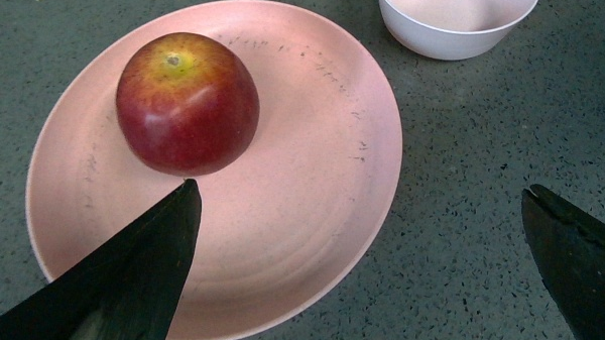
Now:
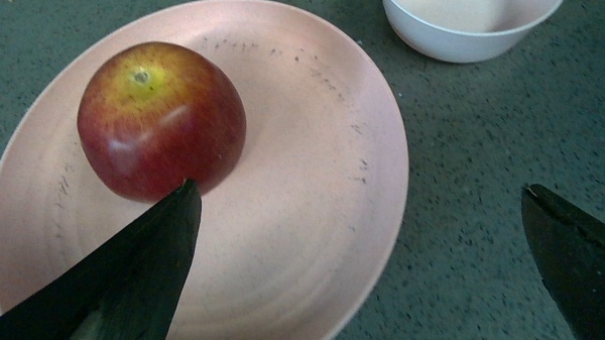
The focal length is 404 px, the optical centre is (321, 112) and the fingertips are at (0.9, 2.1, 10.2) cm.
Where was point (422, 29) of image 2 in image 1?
[415, 29]
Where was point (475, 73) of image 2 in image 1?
[461, 69]
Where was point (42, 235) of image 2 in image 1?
[74, 205]
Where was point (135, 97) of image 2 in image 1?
[169, 77]
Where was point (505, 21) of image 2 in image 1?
[487, 24]
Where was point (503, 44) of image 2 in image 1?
[486, 43]
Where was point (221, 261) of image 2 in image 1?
[236, 228]
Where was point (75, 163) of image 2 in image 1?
[101, 143]
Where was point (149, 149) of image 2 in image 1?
[181, 121]
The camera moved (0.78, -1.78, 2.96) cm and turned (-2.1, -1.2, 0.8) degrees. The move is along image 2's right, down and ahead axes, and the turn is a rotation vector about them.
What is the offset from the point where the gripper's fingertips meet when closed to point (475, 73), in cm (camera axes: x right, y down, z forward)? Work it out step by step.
Match in image 1: (461, 69)
Lens distortion: small
Without the rotation = (461, 69) rotated by (2.1, 1.2, -0.8) degrees = (471, 52)
Disparity in y = 52 - 73 = -21 px
Pixels from centre = 52 - 112 = -60 px
Depth = (focal length × move down - pixels from centre × move ahead) / disparity = (404 × (-1.78) - (-60) × 2.96) / (-21) = (-719.12 - (-177.6)) / (-21) = -541.52 / (-21) = 25.8 cm
Right of the camera = (x - centre x) × depth / focal length = (475 - 321) × 25.8 / 404 = 9.8 cm
Down from the camera = (y - centre y) × depth / focal length = (73 - 112) × 25.8 / 404 = -2.5 cm
From the fingertips = (right, down, depth) - fingertips = (9.8, -2.5, 25.8) - (0.9, 2.1, 10.2) = (8.9, -4.6, 15.6) cm
If I closed now, would that point be between the fingertips? no
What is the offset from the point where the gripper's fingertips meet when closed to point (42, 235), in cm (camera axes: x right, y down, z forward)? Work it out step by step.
Match in image 1: (74, 205)
Lens distortion: small
Without the rotation = (74, 205) rotated by (2.1, 1.2, -0.8) degrees = (89, 192)
Disparity in x = 89 - 42 = 47 px
Pixels from centre = 89 - 321 = -232 px
Depth = (focal length × move right - pixels from centre × move ahead) / disparity = (404 × 0.78 - (-232) × 2.96) / 47 = (315.12 - (-686.72)) / 47 = 1001.84 / 47 = 21.3 cm
Right of the camera ≈ -14.9 cm
Down from the camera ≈ 6.6 cm
From the fingertips = (right, down, depth) - fingertips = (-14.9, 6.6, 21.3) - (0.9, 2.1, 10.2) = (-15.8, 4.5, 11.1) cm
If I closed now, would that point be between the fingertips? no
